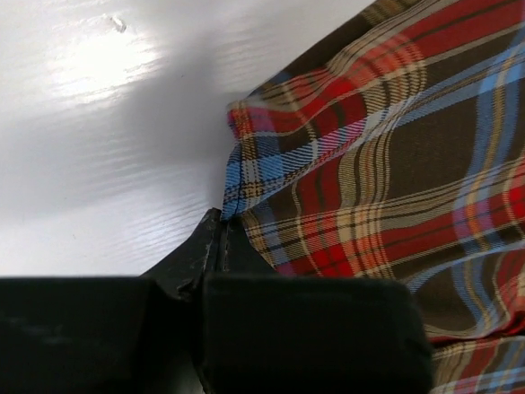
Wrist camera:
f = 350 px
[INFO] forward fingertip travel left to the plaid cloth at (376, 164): 3.5 cm.
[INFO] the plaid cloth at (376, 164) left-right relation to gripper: Right.
